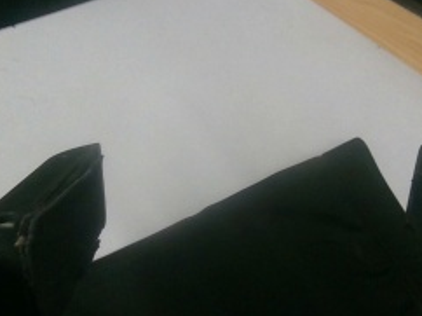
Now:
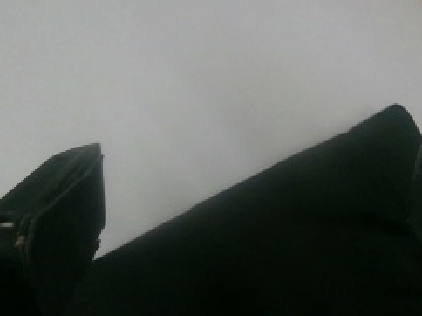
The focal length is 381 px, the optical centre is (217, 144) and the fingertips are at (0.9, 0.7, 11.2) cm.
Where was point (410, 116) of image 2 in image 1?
[367, 146]
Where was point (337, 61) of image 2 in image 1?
[316, 102]
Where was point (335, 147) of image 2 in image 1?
[312, 166]
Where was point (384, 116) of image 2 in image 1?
[348, 145]
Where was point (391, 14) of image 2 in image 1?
[362, 67]
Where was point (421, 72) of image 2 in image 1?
[381, 113]
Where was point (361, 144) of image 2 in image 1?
[333, 164]
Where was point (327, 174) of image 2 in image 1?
[303, 186]
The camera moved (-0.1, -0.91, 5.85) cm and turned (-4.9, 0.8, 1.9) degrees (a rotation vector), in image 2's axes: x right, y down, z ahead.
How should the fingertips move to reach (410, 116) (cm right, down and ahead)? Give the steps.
Match in image 1: (367, 146)
Lens distortion: small
Without the rotation = (367, 146) rotated by (4.9, -0.8, -1.9) degrees = (361, 109)
Disparity in x = 361 - 410 = -49 px
Pixels from centre = 361 - 217 = 144 px
Depth = (focal length · move right - pixels from centre · move ahead) / disparity = (381 · (-0.1) - 144 · 5.85) / (-49) = (-38.1 - 842.4) / (-49) = -880.5 / (-49) = 18.0 cm
Right of the camera = (x - centre x) · depth / focal length = (410 - 217) · 18.0 / 381 = 9.1 cm
Down from the camera = (y - centre y) · depth / focal length = (116 - 144) · 18.0 / 381 = -1.3 cm
Offset = (right, down, depth) - fingertips = (9.1, -1.3, 18.0) - (0.9, 0.7, 11.2) = (8.2, -2.0, 6.8) cm
Between the fingers? no
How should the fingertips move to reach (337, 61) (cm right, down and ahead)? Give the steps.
Match in image 1: (316, 102)
Lens distortion: small
Without the rotation = (316, 102) rotated by (4.9, -0.8, -1.9) degrees = (310, 66)
Disparity in x = 310 - 337 = -27 px
Pixels from centre = 310 - 217 = 93 px
Depth = (focal length · move right - pixels from centre · move ahead) / disparity = (381 · (-0.1) - 93 · 5.85) / (-27) = (-38.1 - 544.05) / (-27) = -582.15 / (-27) = 21.6 cm
Right of the camera = (x - centre x) · depth / focal length = (337 - 217) · 21.6 / 381 = 6.8 cm
Down from the camera = (y - centre y) · depth / focal length = (61 - 144) · 21.6 / 381 = -4.7 cm
Offset = (right, down, depth) - fingertips = (6.8, -4.7, 21.6) - (0.9, 0.7, 11.2) = (5.9, -5.4, 10.4) cm
Between the fingers? no
